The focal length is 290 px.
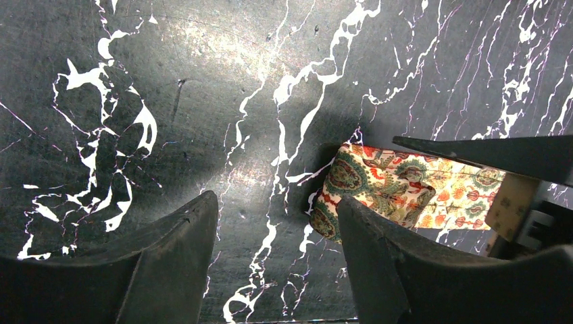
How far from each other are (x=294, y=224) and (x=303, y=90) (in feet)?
0.333

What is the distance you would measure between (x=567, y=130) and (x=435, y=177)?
0.257 metres

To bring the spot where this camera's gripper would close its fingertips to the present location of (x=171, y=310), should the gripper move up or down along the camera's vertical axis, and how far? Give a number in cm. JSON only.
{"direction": "down", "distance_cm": 2.7}

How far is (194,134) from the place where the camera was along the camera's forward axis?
17.9cm

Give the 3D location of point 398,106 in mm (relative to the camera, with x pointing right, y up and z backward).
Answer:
(95, 47, -237)

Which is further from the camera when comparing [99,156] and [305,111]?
[305,111]

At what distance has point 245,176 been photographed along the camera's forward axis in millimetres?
200

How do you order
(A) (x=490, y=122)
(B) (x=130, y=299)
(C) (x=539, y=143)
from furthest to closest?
1. (A) (x=490, y=122)
2. (C) (x=539, y=143)
3. (B) (x=130, y=299)

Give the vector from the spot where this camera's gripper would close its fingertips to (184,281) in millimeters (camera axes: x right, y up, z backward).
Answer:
(-31, -22, 49)

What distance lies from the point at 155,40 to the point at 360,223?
0.459 feet

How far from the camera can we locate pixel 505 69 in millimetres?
277

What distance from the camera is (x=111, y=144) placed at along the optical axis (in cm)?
16.2

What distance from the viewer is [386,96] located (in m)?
0.229

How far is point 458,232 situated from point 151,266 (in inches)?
13.50

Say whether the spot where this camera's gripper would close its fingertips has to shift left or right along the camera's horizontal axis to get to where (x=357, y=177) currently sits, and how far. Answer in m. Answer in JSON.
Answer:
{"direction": "right", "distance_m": 0.053}

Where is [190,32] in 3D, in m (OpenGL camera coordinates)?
(-0.050, 0.074, -0.162)

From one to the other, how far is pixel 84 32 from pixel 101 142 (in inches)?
2.19

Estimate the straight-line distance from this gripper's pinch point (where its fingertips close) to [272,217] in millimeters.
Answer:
73

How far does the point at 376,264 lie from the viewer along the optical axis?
3.56 inches

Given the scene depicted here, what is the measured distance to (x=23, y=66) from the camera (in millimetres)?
137

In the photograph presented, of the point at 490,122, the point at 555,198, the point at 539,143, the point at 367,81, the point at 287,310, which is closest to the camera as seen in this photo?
the point at 539,143

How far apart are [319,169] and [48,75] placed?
0.563 feet

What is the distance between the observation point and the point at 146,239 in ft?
0.280

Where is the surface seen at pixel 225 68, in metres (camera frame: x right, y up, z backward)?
(-0.033, 0.058, -0.174)

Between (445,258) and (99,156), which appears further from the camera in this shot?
(99,156)

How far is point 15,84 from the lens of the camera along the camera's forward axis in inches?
5.43

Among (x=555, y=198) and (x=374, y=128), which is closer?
(x=374, y=128)
